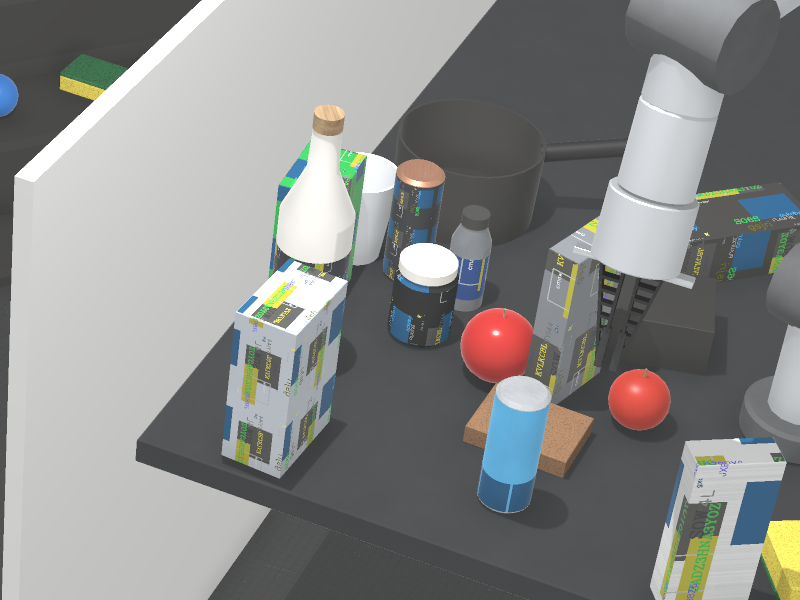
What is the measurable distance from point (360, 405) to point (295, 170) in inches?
10.05

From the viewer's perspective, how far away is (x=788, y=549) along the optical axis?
219.8 centimetres

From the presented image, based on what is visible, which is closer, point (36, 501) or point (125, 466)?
point (36, 501)

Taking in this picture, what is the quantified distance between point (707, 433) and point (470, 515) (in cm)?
30.0

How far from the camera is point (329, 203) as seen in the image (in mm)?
2265

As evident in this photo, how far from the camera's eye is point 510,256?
8.574 feet

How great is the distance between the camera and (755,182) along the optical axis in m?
2.809

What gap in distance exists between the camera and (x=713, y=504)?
208.8 cm

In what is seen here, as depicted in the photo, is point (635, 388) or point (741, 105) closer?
point (635, 388)

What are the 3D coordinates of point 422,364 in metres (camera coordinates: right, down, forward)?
(0.024, 0.068, 2.428)

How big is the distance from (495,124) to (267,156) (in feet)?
0.920

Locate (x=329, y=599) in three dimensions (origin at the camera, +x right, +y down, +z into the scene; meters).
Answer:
(-0.096, 0.407, 3.152)

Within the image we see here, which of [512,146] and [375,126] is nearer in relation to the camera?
[512,146]

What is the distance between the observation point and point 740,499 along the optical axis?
2091 mm

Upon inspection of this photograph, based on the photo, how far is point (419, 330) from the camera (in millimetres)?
2432

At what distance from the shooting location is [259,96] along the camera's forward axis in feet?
8.784

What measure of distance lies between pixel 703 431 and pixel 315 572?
939 millimetres

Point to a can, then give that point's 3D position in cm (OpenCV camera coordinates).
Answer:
[513,444], at (10.7, 13.7, 219.3)
